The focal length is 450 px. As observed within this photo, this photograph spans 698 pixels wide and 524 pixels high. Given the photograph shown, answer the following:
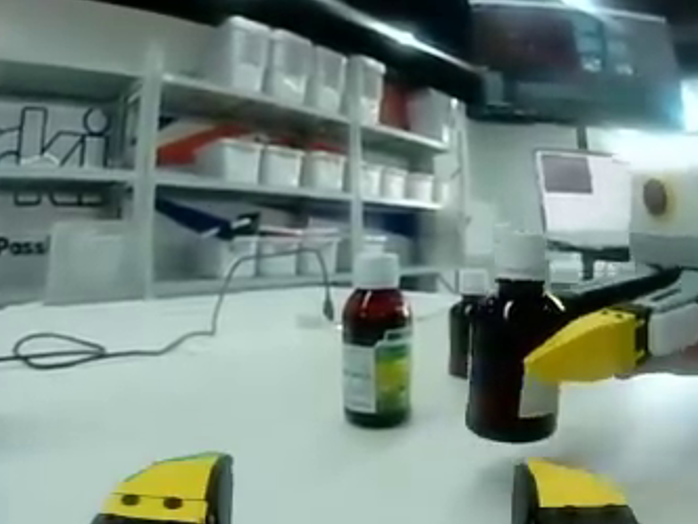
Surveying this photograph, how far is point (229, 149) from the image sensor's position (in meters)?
2.33

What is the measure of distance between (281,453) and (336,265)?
9.300 ft

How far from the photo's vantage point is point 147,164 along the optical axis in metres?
1.94

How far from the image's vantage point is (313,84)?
2628 millimetres

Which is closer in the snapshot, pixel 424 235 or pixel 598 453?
pixel 598 453

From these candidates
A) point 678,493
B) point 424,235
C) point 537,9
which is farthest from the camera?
point 424,235

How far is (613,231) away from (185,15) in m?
2.83

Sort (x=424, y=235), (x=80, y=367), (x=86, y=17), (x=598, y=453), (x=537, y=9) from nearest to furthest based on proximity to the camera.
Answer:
(x=598, y=453) < (x=80, y=367) < (x=537, y=9) < (x=86, y=17) < (x=424, y=235)

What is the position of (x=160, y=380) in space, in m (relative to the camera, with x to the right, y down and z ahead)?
(-0.181, 0.112, 0.386)

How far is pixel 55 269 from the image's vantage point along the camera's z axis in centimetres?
156.5

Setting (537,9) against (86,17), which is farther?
(86,17)

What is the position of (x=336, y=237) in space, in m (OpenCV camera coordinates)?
(-0.086, -0.166, 3.030)

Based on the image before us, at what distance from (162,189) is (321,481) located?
2.61 m

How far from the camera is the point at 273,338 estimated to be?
599 millimetres

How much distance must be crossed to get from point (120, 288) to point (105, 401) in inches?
64.29

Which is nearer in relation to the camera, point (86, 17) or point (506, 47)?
point (506, 47)

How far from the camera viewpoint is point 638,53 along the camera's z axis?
2.979 ft

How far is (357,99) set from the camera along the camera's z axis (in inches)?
112.16

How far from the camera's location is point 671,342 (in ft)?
0.55

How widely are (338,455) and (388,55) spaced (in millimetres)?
3872

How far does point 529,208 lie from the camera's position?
4.11 metres

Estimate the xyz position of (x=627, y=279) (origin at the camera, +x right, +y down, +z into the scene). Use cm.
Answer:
(17.0, 0.9, 23.2)

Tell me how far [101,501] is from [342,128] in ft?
9.52
